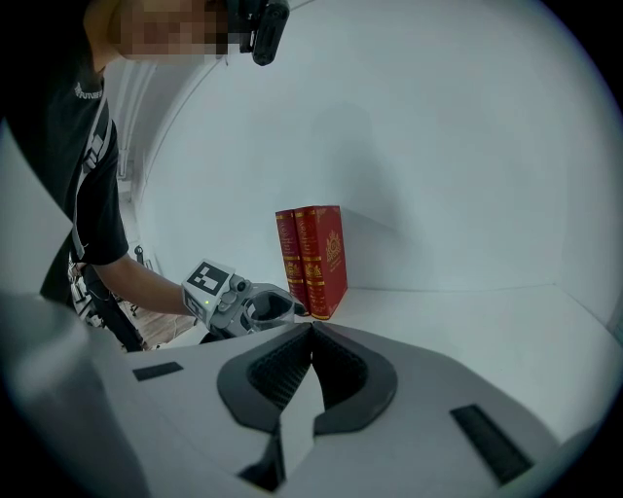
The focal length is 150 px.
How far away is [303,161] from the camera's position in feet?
1.42

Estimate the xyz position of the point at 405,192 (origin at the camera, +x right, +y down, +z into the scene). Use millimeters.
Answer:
(243, -148, 333)

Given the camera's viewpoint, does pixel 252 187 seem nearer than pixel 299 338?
No

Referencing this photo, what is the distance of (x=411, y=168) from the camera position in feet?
1.01

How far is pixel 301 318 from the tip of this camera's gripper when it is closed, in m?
0.28

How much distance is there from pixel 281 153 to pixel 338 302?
0.52 metres

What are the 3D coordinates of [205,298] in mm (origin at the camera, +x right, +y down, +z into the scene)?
(-156, 73, 183)

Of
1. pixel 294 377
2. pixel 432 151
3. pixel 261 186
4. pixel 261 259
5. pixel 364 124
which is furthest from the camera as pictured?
pixel 261 259

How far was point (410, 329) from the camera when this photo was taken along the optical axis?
0.879 feet

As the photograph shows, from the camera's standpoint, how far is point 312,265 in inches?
12.66

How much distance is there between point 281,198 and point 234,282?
0.37 metres

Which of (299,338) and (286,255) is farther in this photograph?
(286,255)

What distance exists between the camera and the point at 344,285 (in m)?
0.44

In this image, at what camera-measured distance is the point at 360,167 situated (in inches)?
14.41

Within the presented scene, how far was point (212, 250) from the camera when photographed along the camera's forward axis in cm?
81.3

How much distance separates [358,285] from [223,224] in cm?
70.2

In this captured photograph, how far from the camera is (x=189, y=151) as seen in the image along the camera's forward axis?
0.70 m

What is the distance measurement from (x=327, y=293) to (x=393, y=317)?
177 mm

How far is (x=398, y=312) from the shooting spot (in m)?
0.33

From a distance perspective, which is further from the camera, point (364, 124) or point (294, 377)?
point (364, 124)

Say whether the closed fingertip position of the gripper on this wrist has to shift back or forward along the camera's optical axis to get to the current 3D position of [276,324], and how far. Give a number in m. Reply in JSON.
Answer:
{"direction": "forward", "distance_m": 0.108}

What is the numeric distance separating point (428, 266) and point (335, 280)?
10.77 inches

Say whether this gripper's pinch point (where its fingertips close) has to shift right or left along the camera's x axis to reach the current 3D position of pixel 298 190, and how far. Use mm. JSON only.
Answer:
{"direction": "left", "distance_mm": 39}

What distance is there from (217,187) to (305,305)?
71.3 centimetres

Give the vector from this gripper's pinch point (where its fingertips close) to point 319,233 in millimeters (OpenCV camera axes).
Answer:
(23, -84, 196)

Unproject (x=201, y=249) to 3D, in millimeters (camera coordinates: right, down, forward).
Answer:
(-763, 5, 882)

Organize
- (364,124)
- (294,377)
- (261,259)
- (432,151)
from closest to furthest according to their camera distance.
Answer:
1. (294,377)
2. (432,151)
3. (364,124)
4. (261,259)
